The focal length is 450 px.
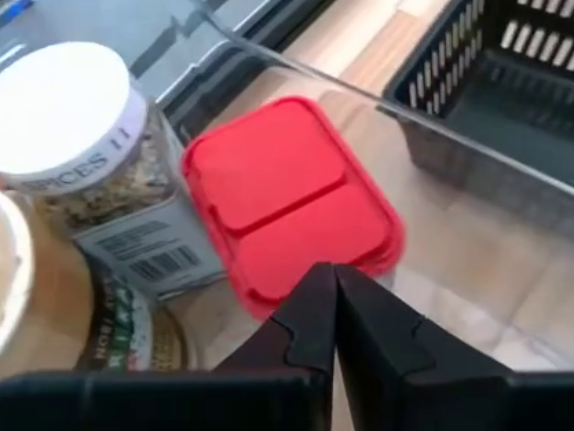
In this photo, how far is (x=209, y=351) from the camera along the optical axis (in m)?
0.194

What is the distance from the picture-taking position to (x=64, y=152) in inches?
4.34

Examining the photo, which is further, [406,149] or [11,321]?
[406,149]

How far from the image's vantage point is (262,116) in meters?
0.136

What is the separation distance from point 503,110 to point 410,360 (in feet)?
0.663

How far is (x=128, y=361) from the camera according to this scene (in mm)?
125

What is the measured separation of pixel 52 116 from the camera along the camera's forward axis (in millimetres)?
116

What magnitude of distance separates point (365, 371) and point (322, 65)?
21.5cm

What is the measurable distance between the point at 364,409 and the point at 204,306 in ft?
0.442

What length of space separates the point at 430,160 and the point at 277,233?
10.8 centimetres

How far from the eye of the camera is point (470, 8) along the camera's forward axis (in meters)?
0.203

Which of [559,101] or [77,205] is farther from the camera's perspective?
[559,101]

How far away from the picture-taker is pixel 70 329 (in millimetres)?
100

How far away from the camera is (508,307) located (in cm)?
18.4

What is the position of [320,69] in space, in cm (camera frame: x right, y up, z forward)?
(1.9, 8.5, 25.7)

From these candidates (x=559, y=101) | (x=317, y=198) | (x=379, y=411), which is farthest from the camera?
(x=559, y=101)

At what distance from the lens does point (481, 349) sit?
0.587 feet

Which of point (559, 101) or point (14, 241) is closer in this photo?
point (14, 241)

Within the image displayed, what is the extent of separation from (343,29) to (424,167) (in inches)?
4.43

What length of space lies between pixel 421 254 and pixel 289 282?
0.106 metres

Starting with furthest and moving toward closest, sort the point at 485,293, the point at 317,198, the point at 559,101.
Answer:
the point at 559,101, the point at 485,293, the point at 317,198

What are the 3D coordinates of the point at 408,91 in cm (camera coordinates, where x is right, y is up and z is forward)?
(5.1, 5.2, 18.5)

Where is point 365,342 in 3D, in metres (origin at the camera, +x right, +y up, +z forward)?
(0.013, -0.021, 0.075)
